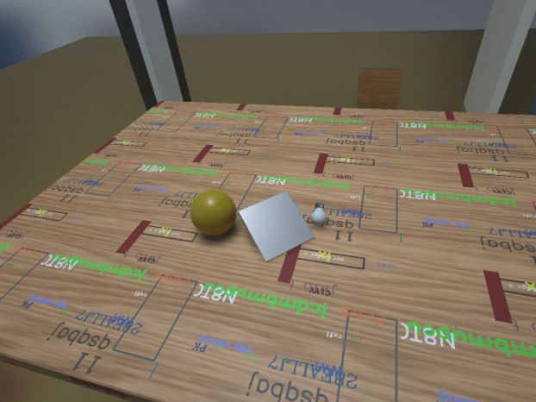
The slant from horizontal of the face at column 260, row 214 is 28°.
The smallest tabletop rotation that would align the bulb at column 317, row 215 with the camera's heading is 13°.
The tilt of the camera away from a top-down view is 51°.
